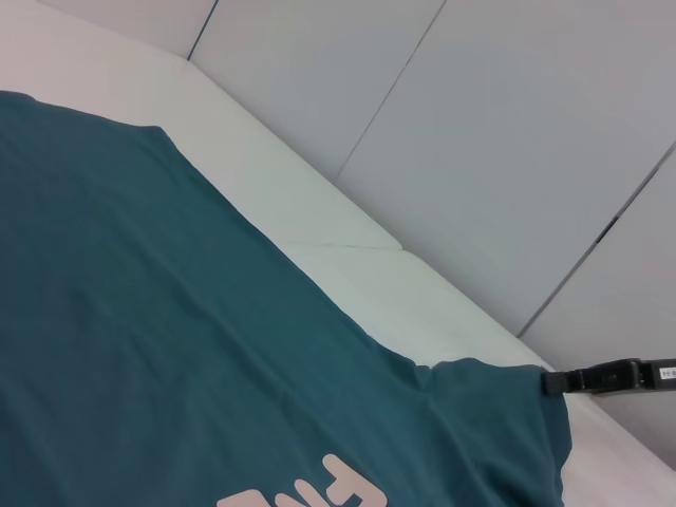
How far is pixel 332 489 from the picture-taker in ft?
1.26

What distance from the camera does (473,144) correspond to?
93.9cm

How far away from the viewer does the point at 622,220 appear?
2.743 ft

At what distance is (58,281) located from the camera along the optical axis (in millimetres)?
405

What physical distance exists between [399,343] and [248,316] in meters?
0.19

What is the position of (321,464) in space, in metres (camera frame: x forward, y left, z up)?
(0.397, 0.006, -0.127)

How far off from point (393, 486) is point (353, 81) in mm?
760

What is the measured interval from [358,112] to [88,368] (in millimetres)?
767

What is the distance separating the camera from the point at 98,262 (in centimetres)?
44.9

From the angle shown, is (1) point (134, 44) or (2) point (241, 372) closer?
(2) point (241, 372)

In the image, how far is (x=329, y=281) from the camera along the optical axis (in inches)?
26.35

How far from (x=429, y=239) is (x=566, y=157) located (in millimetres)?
225

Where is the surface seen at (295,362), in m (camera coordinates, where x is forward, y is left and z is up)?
(0.481, 0.027, -0.079)

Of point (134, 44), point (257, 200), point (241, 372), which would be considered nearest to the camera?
point (241, 372)

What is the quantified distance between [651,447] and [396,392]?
0.47 m

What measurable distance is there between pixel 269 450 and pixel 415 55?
2.485 ft

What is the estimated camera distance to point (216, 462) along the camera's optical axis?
34.7cm

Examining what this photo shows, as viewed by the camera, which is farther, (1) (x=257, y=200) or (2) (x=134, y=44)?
(2) (x=134, y=44)

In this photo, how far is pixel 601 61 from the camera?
84.7 cm

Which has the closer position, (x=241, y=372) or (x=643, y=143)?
(x=241, y=372)

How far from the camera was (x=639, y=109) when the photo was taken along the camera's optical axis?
2.701 feet

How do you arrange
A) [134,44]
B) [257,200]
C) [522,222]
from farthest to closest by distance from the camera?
[134,44]
[522,222]
[257,200]

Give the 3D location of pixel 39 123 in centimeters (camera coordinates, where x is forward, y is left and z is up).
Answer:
(58.5, 26.2, 12.1)
